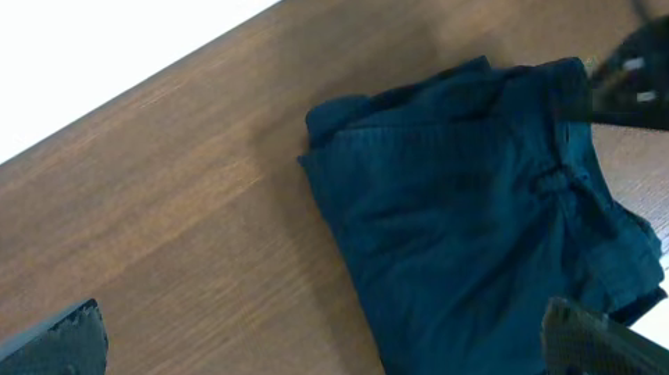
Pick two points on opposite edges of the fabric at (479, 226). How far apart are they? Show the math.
Actual span ≈ 24.3 cm
Endpoints: (352, 278), (602, 177)
Span in pixels = √((602 - 352)² + (278 - 177)²) = 270 px
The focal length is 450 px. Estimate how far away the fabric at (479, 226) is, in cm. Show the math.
Depth = focal length · actual span / span in pixels = 450 · 24.3 / 270 = 40.5 cm
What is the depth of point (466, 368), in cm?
36.0
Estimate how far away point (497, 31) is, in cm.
45.9
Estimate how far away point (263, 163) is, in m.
0.416
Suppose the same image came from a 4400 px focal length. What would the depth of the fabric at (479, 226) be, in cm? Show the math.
Depth = focal length · actual span / span in pixels = 4400 · 24.3 / 270 = 396.0 cm
